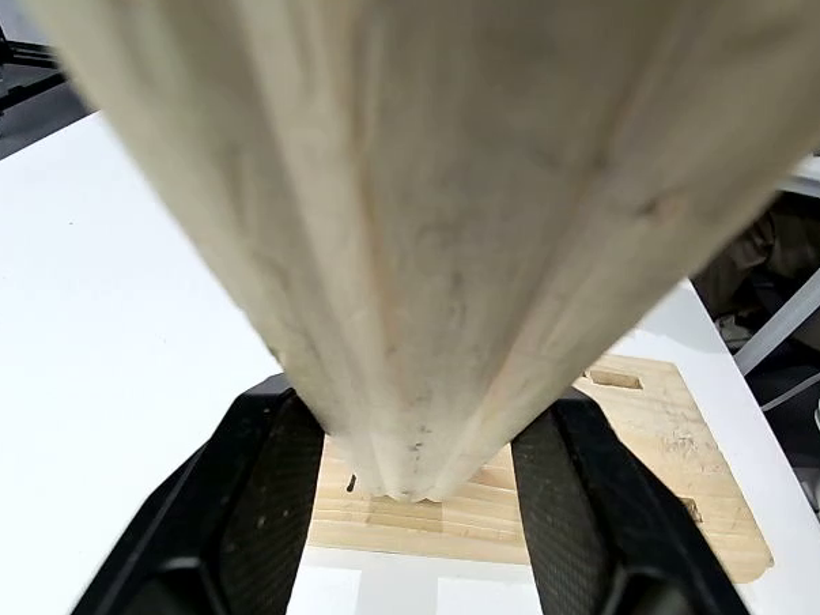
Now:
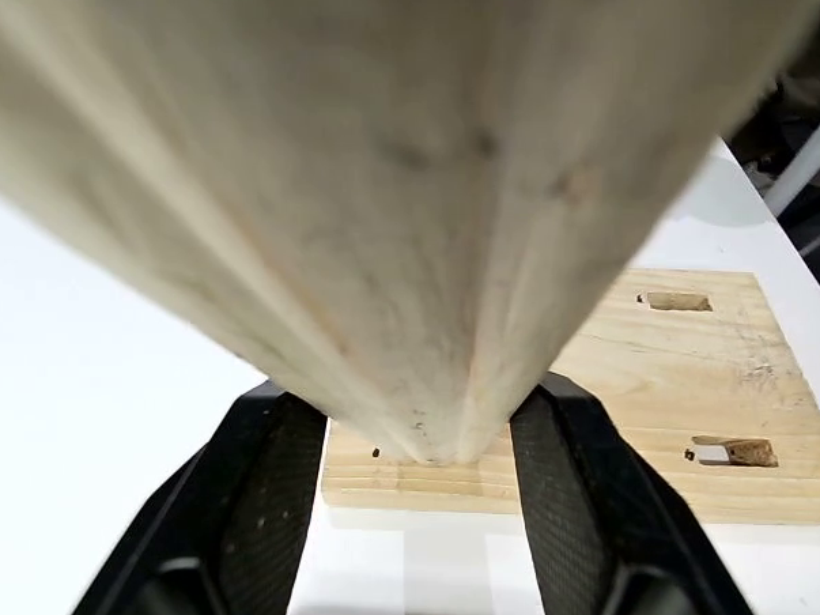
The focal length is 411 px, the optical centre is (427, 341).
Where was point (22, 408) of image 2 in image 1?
[12, 374]
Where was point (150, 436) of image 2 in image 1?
[123, 427]
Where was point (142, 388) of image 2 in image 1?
[131, 382]
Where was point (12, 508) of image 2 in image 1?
out of view
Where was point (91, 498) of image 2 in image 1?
[47, 473]
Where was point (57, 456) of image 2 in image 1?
[29, 425]
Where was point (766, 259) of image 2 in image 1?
[732, 399]
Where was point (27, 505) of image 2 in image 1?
out of view
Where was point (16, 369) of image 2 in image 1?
[21, 337]
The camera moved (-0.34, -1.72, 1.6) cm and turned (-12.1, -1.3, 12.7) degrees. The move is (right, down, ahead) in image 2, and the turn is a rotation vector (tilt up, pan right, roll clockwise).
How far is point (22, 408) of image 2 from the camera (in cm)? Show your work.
Same point in image 1: (12, 374)
Lens distortion: small
With the camera's turn undone = (12, 374) rotated by (12.1, 1.3, -12.7) degrees = (44, 374)
Parallax in y = 374 - 408 = -34 px
Pixels from centre = 374 - 341 = 33 px
Depth = (focal length * move down - pixels from centre * move ahead) / parallax = (411 * (-1.72) - 33 * 1.6) / (-34) = (-706.92 - 52.8) / (-34) = -759.72 / (-34) = 22.3 cm
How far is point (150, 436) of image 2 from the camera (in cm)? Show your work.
Same point in image 1: (123, 427)
Lens distortion: small
With the camera's turn undone = (123, 427) rotated by (12.1, 1.3, -12.7) degrees = (163, 399)
Parallax in y = 399 - 436 = -37 px
Pixels from centre = 399 - 341 = 58 px
Depth = (focal length * move down - pixels from centre * move ahead) / parallax = (411 * (-1.72) - 58 * 1.6) / (-37) = (-706.92 - 92.8) / (-37) = -799.72 / (-37) = 21.6 cm
